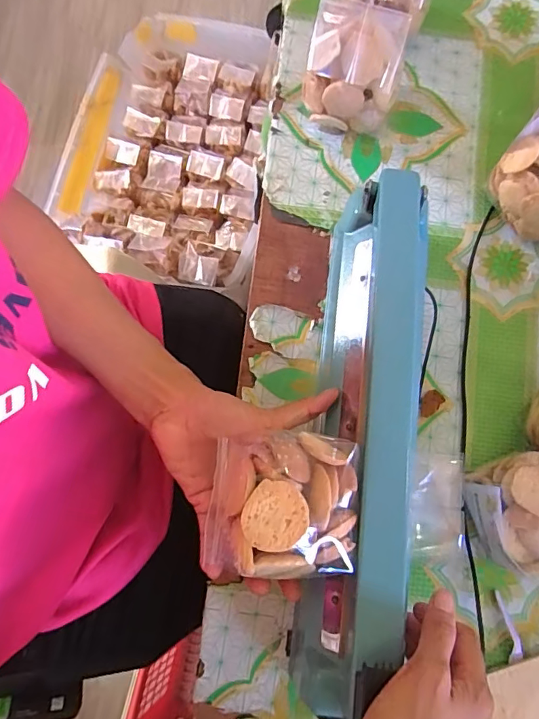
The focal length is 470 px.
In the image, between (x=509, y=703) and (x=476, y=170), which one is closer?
(x=509, y=703)

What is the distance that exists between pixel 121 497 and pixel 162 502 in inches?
1.38

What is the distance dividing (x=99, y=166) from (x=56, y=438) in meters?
0.926

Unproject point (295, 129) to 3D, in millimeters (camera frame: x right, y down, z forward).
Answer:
(30, -235, 494)

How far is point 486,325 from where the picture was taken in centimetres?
43.1

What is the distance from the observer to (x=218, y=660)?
1.219 feet

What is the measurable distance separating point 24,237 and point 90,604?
0.298 metres

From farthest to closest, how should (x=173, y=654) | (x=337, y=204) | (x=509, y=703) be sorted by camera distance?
(x=173, y=654)
(x=337, y=204)
(x=509, y=703)

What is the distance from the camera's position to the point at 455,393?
1.371 ft

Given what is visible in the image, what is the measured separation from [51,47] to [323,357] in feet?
4.876

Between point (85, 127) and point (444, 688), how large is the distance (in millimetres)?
1203

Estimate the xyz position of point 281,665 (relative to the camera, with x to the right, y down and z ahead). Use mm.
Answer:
(10, 244, 369)

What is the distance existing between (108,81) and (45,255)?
99.8cm

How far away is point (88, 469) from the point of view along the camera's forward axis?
36.2 centimetres

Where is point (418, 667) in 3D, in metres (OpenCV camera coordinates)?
(0.078, 0.160, 0.233)

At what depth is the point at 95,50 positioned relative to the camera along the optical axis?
1.366m

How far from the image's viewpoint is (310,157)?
1.587ft

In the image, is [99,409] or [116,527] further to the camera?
[116,527]

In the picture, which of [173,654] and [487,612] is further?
[173,654]

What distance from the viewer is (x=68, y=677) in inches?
16.70

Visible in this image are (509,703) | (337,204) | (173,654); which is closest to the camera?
(509,703)

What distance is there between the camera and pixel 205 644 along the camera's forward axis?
1.235 ft

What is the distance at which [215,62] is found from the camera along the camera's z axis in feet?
3.759
